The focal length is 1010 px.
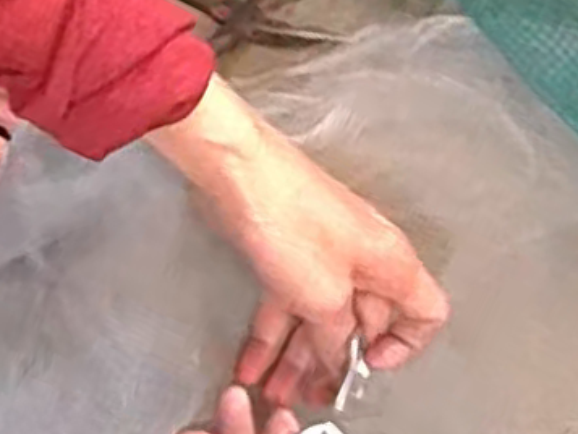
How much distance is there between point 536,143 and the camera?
18.27 inches

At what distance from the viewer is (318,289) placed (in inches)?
15.39

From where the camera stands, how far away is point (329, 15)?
524mm

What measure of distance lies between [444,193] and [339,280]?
0.097m

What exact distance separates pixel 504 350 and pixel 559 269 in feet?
0.152

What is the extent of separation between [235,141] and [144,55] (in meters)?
0.047

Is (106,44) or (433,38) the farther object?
(433,38)

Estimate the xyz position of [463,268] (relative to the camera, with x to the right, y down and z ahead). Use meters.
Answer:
(0.083, 0.024, 0.478)

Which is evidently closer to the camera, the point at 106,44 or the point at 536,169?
the point at 106,44

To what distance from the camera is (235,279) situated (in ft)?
1.473

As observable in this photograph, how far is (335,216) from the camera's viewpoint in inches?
15.37

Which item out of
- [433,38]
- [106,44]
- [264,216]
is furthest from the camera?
[433,38]

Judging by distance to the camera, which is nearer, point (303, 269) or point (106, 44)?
point (106, 44)

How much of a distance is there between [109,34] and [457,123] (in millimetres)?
185

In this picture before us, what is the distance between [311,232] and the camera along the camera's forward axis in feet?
1.269

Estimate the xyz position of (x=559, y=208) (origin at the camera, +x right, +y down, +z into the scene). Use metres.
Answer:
(0.125, -0.004, 0.471)

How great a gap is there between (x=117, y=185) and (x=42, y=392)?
97 millimetres

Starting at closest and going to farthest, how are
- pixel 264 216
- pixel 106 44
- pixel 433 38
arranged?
1. pixel 106 44
2. pixel 264 216
3. pixel 433 38

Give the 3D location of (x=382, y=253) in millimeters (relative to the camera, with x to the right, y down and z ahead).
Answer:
(37, 14, 402)

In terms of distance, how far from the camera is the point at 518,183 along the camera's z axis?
468 mm

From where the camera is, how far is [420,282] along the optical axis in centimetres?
42.5

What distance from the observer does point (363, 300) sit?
1.458ft

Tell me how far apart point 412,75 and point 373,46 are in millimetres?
22
